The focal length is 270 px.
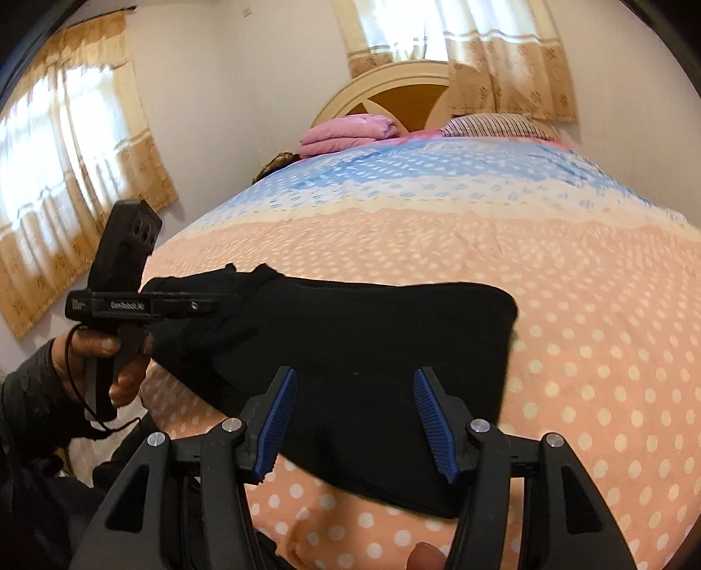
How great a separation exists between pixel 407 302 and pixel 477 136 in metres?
1.40

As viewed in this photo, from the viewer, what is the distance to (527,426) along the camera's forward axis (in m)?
0.11

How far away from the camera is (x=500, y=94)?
105.8cm

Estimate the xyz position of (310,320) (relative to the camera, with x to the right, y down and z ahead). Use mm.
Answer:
(-33, 15, 213)

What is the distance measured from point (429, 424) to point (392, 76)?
196.1cm

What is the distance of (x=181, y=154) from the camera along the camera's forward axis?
145.2 cm

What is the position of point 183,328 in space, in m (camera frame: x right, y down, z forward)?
(-0.200, 0.031, 0.274)

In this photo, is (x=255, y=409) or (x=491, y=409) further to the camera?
(x=491, y=409)

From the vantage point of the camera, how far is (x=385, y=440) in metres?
0.13

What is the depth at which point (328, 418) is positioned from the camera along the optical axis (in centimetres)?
15.1

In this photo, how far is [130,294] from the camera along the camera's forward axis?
14.2cm

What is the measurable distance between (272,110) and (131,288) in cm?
231.5

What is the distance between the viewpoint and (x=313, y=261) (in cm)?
33.1

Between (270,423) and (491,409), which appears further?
(491,409)

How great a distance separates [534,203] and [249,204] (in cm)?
77.2

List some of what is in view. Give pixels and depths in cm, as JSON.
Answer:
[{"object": "striped pillow", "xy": [494, 124], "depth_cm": 106.4}, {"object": "folded pink blanket", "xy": [351, 132], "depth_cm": 132.9}, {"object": "pants", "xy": [373, 333], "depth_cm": 18.7}, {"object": "headboard", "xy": [394, 88], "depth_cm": 134.9}, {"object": "bedspread", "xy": [526, 263], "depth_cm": 21.9}]

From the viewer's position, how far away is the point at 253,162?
206.9 centimetres
